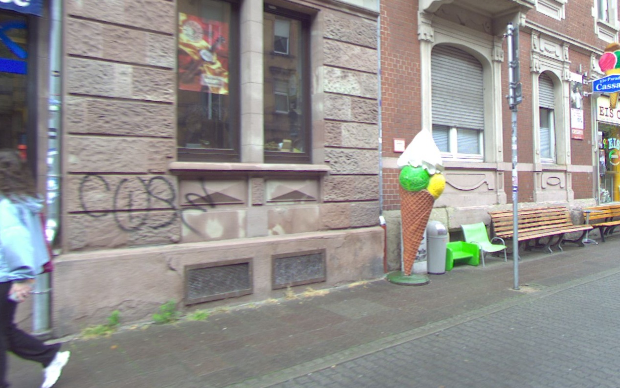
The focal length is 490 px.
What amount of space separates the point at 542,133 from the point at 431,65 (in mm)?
4314

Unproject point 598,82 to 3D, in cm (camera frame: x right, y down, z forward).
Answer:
(680, -251, 1091)

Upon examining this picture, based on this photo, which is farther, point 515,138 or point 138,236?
point 515,138

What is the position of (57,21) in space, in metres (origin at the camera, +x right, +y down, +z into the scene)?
(-2.32, -1.53, 4.57)

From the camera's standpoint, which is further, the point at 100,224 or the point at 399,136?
the point at 399,136

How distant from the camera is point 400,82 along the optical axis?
290 inches

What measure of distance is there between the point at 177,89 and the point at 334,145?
2.10 meters

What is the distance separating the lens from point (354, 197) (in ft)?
21.7

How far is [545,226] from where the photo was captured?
30.4 feet

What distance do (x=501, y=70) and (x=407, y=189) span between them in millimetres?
4222

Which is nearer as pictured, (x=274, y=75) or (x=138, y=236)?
(x=138, y=236)

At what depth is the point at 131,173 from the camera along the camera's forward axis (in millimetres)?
4906

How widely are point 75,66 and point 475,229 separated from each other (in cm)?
645

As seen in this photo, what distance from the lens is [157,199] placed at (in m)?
5.04

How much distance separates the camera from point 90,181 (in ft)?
15.3

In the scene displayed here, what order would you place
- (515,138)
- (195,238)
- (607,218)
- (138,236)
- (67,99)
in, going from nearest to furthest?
(67,99) → (138,236) → (195,238) → (515,138) → (607,218)

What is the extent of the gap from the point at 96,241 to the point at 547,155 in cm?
958

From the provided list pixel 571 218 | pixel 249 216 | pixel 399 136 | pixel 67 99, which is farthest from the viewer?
pixel 571 218

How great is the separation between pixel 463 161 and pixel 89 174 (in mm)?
5915

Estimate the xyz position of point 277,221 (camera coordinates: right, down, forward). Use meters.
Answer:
(-0.38, 0.32, 5.95)

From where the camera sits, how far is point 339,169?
21.2 ft

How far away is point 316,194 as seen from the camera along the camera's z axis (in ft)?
20.6

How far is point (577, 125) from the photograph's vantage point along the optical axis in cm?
1087
